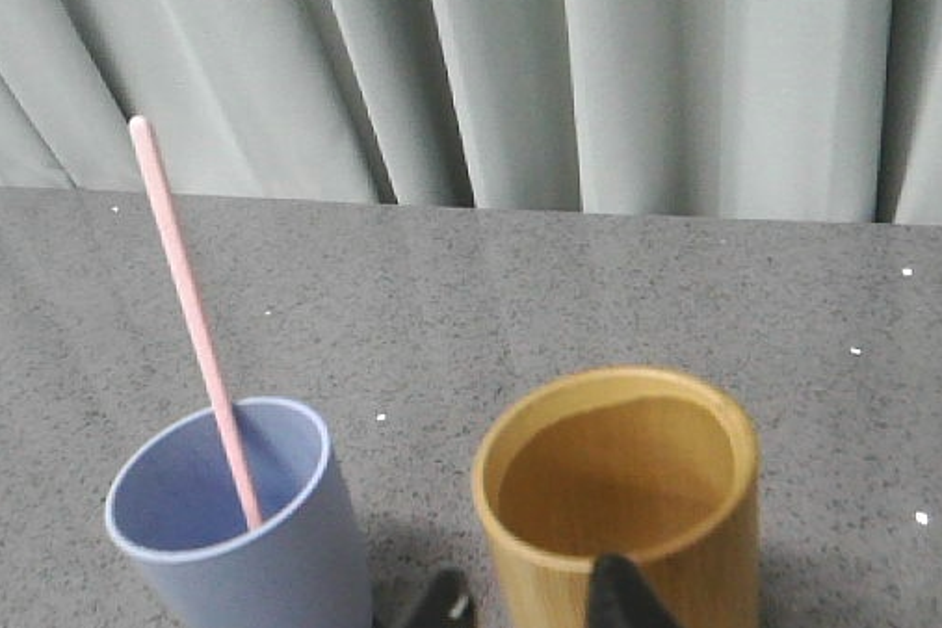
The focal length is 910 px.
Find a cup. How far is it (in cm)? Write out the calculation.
Pixel: (275, 593)
Edge pixels: (154, 587), (353, 520)
Span in the image = sqrt((353 - 154)^2 + (587 - 520)^2) = 210 px
Real span: about 6.8 cm
Depth = focal length * real span / span in the image = 910 * 6.8 / 210 = 29.5 cm
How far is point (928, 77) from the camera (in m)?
0.50
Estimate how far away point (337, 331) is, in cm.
56.4
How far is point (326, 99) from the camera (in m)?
0.65
